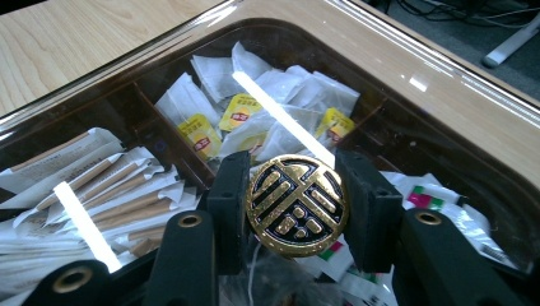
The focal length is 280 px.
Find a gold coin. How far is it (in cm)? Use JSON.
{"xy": [297, 207], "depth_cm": 9.1}
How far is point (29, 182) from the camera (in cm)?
16.2
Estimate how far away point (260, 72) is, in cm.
22.8
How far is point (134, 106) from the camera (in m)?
0.200
